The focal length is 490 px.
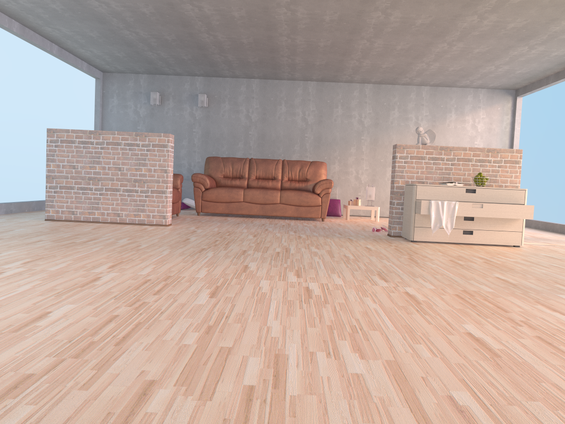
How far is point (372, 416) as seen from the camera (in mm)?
1175

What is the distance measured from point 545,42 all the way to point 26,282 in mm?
6383

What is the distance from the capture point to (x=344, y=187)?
9.19m

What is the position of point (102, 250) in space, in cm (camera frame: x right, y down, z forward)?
(-132, 28, 360)

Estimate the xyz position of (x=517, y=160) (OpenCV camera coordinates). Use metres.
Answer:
(2.64, -0.58, 5.49)

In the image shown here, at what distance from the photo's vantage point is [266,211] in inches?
295

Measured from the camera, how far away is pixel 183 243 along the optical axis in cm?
421

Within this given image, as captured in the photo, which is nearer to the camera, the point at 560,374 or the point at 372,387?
the point at 372,387

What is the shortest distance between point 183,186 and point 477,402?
8.19 meters

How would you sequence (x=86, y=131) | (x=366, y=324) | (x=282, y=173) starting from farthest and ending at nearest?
(x=282, y=173), (x=86, y=131), (x=366, y=324)

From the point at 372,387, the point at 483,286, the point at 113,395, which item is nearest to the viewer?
the point at 113,395

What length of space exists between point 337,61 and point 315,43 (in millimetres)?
1005

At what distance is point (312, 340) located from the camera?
1726 mm

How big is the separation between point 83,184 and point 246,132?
13.4 feet

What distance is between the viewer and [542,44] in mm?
6252

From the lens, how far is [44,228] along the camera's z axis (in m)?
4.86

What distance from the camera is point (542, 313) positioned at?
2.29 metres

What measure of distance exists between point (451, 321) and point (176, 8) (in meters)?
4.82

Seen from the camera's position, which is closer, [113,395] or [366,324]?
[113,395]

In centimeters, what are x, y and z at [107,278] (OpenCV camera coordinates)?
(-94, 36, 262)

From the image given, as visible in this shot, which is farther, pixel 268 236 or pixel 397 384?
pixel 268 236

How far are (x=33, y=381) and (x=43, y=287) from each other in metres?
1.16

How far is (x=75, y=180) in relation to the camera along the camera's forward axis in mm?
5598
